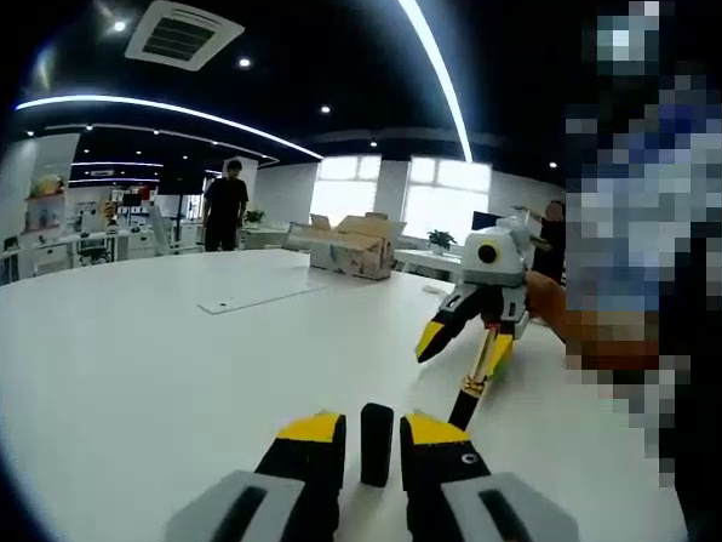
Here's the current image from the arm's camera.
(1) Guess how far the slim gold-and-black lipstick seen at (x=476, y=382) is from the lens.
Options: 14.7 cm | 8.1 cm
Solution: 14.7 cm
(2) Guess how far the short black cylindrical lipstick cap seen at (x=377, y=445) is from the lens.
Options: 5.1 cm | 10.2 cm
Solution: 10.2 cm
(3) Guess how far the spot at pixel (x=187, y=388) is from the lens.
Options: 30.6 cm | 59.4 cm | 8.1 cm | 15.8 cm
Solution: 15.8 cm
